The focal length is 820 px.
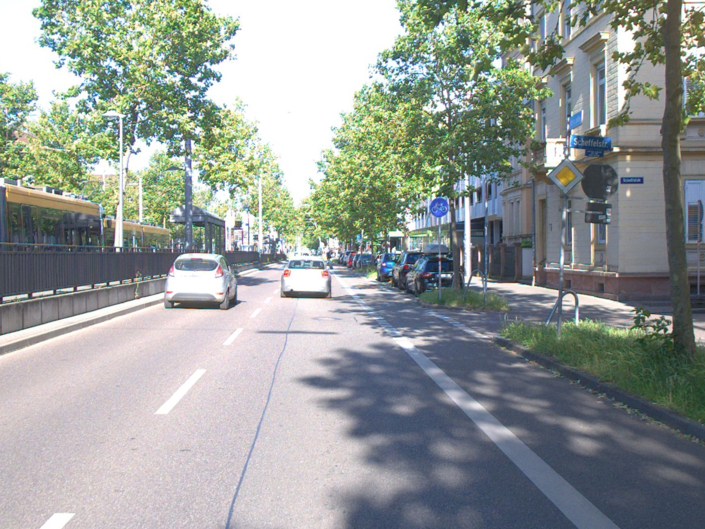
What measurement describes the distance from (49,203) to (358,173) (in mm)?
18715

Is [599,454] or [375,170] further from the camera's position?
[375,170]

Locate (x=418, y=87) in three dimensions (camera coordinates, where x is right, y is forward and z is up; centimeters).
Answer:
(190, 2370, 488)

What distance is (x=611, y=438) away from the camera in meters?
7.14

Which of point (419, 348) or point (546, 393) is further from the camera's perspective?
point (419, 348)

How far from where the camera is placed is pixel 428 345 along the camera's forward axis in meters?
13.9

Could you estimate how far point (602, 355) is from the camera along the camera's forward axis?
10.8 m

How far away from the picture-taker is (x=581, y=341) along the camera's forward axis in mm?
11307

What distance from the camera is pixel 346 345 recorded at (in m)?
13.7

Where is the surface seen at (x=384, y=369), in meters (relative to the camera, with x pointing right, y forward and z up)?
(0.42, 10.97, -1.34)

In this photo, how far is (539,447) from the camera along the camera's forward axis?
679 centimetres

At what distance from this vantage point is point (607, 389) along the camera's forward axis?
956cm

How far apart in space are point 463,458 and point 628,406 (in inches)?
121

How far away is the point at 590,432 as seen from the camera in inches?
286

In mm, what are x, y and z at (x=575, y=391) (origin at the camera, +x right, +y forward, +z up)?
(2593, 9604, -1405)

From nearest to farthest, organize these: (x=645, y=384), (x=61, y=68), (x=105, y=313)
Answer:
1. (x=645, y=384)
2. (x=105, y=313)
3. (x=61, y=68)

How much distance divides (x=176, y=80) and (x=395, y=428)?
22.1 meters

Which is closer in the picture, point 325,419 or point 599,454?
point 599,454

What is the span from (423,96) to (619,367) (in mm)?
15646

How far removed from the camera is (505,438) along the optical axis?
705cm

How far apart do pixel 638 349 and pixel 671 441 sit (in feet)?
10.9

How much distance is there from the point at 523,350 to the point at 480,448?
6718 millimetres

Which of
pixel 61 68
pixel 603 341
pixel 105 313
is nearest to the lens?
pixel 603 341
